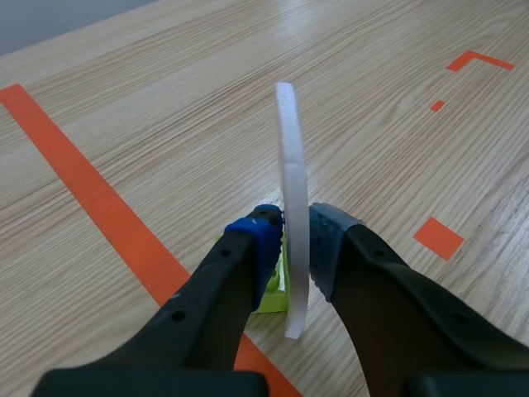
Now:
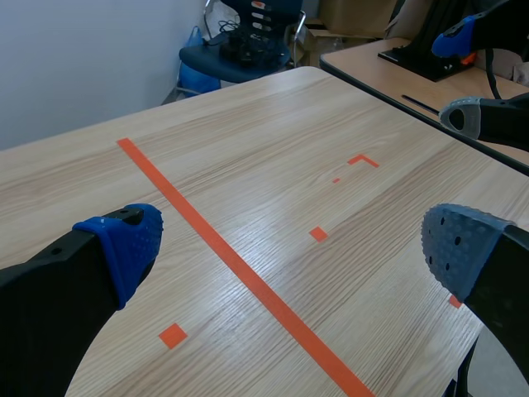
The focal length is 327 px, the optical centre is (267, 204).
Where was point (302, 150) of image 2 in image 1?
[353, 58]
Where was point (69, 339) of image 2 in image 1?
on the gripper
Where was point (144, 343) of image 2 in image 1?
out of view
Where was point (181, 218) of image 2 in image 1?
[101, 241]
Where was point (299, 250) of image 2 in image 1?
hidden
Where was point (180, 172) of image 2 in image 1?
[112, 133]
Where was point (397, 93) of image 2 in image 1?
out of view
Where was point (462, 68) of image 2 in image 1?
out of view
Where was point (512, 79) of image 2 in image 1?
out of view
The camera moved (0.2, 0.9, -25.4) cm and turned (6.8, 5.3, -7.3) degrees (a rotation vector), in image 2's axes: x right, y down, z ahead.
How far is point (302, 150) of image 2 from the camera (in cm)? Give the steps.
In image 1: (353, 58)
Lens distortion: small
Without the rotation = (353, 58) rotated by (-6.8, -5.3, 7.3) degrees = (333, 114)
Parallax in y = 114 - 150 = -36 px
Pixels from centre = 114 - 204 = -90 px
Depth = (focal length · move down - pixels from centre · move ahead) / parallax = (327 · 0.9 - (-90) · (-25.4)) / (-36) = (294.3 - 2286) / (-36) = -1991.7 / (-36) = 55.3 cm
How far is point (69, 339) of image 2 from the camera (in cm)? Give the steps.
In image 1: it moves with the camera, so can't triangulate
Estimated depth ≈ 7.3 cm
